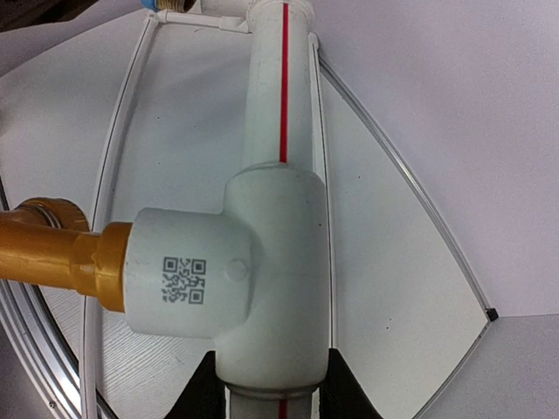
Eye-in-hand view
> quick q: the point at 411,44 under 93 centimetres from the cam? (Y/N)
Y
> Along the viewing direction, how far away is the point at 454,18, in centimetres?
Somewhere near 36.7 centimetres.
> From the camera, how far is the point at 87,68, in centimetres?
Approximately 50.8 centimetres.
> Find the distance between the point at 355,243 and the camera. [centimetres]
I'd say 53.6 centimetres.
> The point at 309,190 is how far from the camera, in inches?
Looks like 3.4 inches.
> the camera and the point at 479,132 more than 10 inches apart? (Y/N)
Y
